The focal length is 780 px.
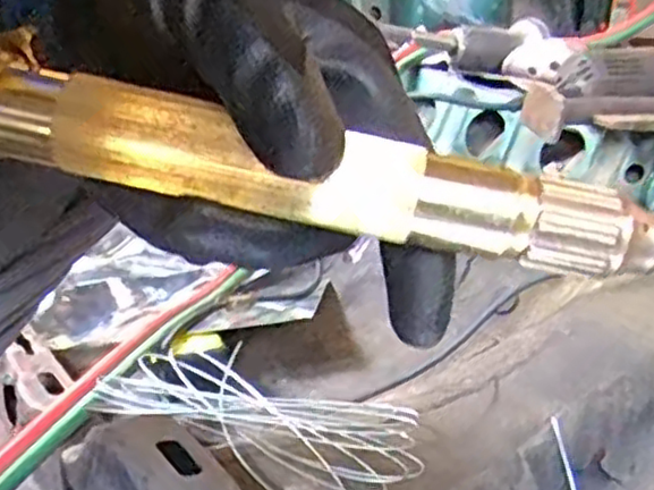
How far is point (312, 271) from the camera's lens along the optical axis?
2.859ft

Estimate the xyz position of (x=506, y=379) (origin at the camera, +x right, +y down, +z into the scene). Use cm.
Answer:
(13.9, 10.5, 59.9)

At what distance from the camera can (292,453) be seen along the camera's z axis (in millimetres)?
483

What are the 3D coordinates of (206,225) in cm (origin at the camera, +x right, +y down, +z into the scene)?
(-3.4, -0.5, 22.1)

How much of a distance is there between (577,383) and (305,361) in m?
0.284

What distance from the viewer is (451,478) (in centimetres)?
49.8

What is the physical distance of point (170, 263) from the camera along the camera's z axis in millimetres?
903

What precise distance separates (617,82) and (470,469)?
423 mm

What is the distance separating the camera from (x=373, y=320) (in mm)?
827

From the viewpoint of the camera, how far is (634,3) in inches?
62.59

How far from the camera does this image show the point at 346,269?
89.0 centimetres

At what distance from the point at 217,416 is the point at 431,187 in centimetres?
33.5

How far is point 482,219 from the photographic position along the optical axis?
0.212 m

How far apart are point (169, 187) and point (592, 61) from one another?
59.0 cm

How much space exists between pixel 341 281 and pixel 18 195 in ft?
1.871

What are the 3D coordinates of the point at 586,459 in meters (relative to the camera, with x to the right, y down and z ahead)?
(0.188, 0.156, 0.555)

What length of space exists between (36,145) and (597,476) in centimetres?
46.9

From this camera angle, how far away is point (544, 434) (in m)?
0.541
